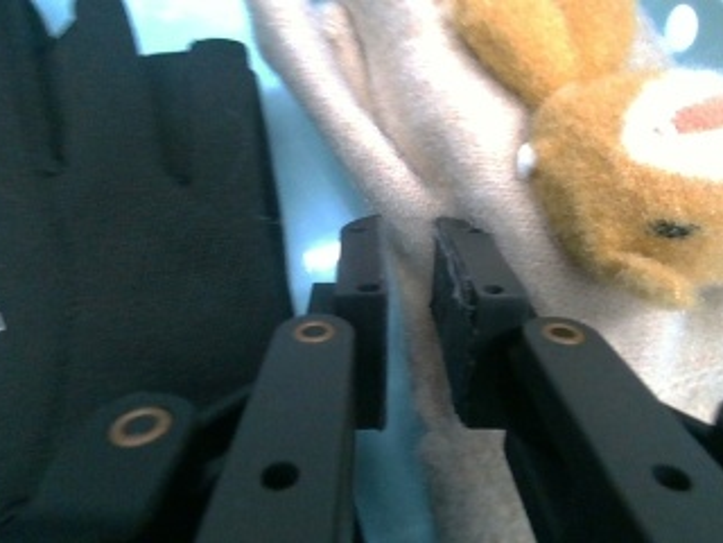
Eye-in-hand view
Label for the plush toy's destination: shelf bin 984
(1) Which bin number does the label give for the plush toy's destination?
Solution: The label gives bin number 984.
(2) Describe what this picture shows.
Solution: A dark two-jawed gripper reaches over a beige cloth on a shiny bluish surface, with a black glove on the left and a tan plush toy at the upper right.
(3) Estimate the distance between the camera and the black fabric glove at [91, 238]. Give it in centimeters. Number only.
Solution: 10.3
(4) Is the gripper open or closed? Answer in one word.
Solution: Open
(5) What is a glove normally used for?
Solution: It is normally worn to cover and protect a hand.
